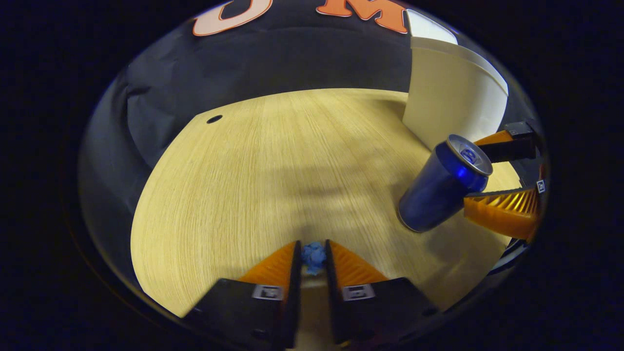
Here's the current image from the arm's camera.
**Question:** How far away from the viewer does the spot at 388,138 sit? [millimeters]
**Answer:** 276 mm

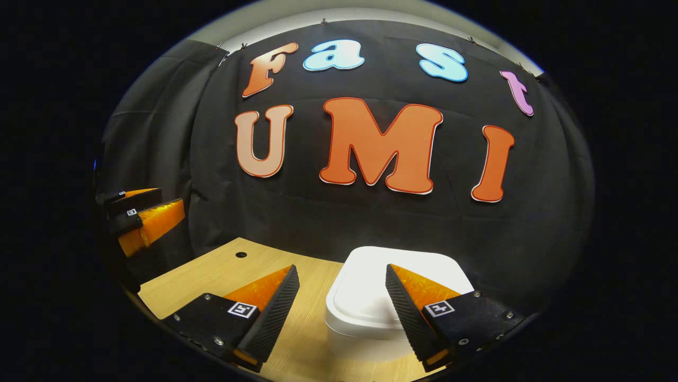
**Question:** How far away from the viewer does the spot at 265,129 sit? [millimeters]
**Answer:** 497 mm

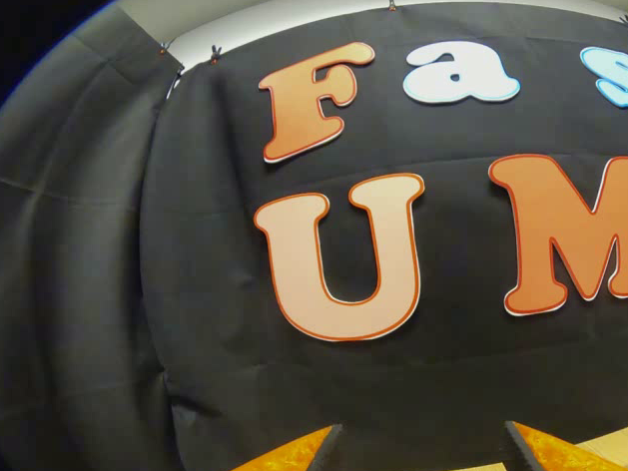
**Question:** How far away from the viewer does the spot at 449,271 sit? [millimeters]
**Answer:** 467 mm

